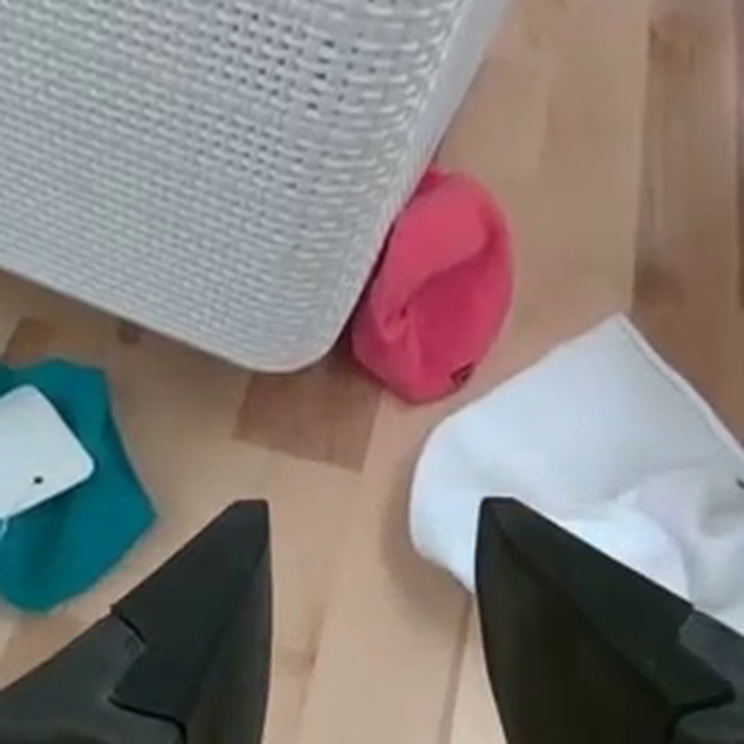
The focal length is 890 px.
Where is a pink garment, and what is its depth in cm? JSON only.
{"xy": [437, 289], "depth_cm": 31.4}
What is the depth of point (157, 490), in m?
0.29
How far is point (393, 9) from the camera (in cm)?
16.9
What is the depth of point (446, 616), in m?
0.28
